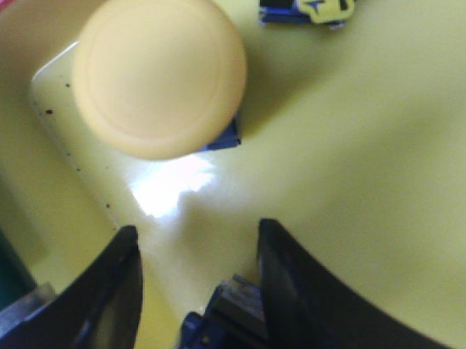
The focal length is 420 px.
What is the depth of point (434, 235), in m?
0.151
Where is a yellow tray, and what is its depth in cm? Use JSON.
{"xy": [353, 152], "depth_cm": 15.6}
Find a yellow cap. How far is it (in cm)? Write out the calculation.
Location: (159, 69)
Opposite edges: (73, 71), (246, 71)
Apparent span = 246 - 73 = 173 px
Physical span: about 3.7 cm
Distance = focal length * physical span / apparent span = 420 * 3.7 / 173 = 9.0 cm
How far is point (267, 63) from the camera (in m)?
0.161
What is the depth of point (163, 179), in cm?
16.6
